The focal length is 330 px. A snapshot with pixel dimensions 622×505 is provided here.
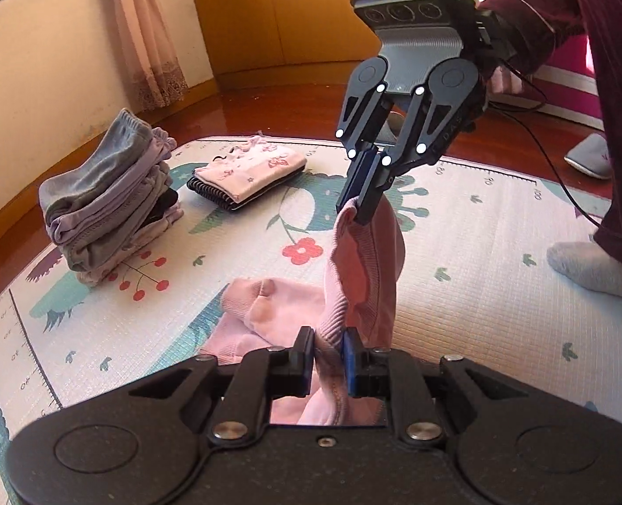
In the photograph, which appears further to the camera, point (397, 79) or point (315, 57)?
point (315, 57)

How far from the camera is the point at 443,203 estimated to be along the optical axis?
19.89 inches

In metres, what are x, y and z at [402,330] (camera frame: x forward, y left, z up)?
(0.344, -0.100, -0.085)

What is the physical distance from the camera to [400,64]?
18.5cm

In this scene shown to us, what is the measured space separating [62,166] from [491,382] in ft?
5.299

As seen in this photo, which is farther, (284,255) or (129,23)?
(129,23)

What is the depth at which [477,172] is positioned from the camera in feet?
1.845

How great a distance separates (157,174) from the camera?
1.712ft

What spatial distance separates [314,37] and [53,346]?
1.427 meters

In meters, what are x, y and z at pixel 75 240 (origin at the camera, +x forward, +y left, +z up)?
(0.417, 0.369, 0.021)

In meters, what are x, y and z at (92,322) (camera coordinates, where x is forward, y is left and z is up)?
(0.437, 0.355, -0.111)

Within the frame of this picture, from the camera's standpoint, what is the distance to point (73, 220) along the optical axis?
40.9 cm

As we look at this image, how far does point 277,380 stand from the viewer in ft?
0.314

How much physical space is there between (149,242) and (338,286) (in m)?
0.527

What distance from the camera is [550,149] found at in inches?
24.38

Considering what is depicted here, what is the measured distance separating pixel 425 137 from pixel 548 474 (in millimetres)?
168

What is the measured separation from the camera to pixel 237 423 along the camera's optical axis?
0.200 feet

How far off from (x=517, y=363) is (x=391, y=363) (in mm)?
276

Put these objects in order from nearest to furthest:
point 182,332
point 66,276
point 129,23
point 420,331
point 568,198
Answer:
point 420,331 → point 182,332 → point 568,198 → point 66,276 → point 129,23

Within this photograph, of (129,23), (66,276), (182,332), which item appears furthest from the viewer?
(129,23)

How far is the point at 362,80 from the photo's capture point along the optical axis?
208 mm

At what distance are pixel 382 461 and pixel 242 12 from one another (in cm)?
177.1

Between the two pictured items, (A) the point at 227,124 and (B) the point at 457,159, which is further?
(A) the point at 227,124
